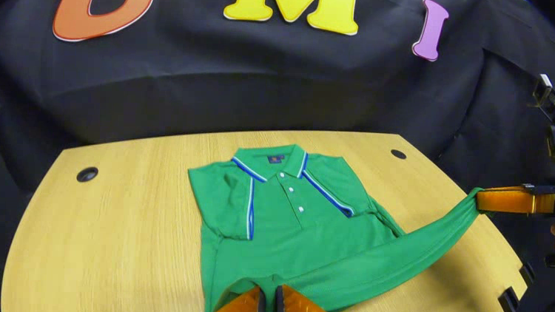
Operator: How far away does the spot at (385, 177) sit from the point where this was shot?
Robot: About 51.2 cm from the camera.
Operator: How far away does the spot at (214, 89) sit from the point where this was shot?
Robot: About 53.6 cm from the camera.
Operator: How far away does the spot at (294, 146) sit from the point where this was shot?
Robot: About 55.8 cm from the camera.
